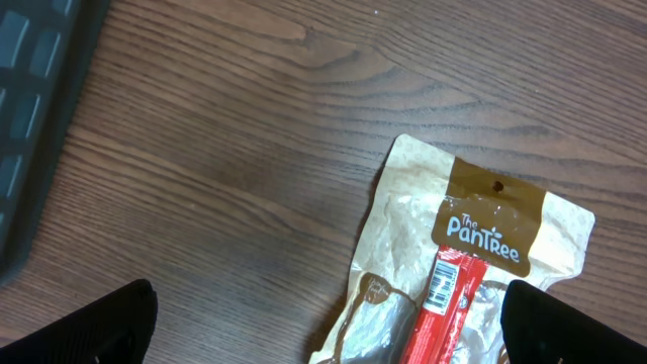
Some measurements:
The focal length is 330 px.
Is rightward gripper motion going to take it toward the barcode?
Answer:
Yes
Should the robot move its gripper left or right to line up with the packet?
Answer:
Right
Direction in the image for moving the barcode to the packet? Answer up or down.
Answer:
Up
